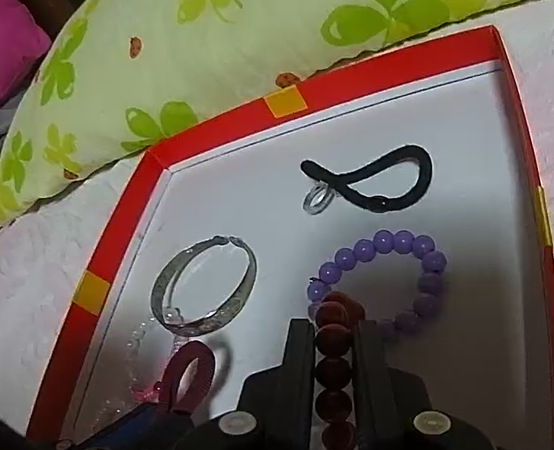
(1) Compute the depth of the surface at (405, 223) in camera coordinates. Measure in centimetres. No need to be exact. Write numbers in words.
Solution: Twenty centimetres
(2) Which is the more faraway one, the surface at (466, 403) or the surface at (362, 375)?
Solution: The surface at (466, 403)
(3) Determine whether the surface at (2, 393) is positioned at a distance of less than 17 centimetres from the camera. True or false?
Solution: False
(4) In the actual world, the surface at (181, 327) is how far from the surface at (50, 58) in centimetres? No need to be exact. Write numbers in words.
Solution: Forty-two centimetres
